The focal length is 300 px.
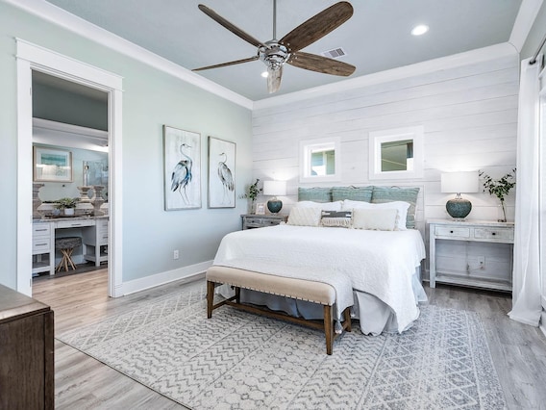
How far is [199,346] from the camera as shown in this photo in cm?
229

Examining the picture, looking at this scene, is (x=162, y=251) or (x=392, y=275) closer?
(x=392, y=275)

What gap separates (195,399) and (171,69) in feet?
12.6

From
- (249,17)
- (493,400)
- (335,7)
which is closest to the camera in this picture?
(493,400)

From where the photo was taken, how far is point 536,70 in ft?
8.72

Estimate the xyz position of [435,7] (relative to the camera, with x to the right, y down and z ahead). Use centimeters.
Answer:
(154, -187, 284)

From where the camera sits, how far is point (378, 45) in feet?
11.6

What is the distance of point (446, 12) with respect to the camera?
9.61 feet

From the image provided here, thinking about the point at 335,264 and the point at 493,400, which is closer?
the point at 493,400

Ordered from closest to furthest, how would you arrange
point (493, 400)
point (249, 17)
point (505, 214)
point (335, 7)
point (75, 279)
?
point (493, 400) → point (335, 7) → point (249, 17) → point (505, 214) → point (75, 279)

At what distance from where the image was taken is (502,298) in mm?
3340

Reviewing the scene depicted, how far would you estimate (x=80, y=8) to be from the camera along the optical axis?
9.43 ft

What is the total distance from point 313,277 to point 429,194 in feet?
8.54

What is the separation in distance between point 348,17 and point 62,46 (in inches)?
109

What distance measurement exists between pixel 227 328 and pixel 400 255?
162cm

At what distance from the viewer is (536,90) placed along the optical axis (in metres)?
2.68

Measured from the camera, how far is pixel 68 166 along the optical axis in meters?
5.36

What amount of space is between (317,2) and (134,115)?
2.39 meters

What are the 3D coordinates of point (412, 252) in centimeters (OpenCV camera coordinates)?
(139, 47, 299)

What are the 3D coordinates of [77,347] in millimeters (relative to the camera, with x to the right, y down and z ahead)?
(-1463, 1068, 2274)

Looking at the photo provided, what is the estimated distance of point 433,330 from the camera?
8.32ft

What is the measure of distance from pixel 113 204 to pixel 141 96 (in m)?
1.37

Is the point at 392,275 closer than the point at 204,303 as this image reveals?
Yes
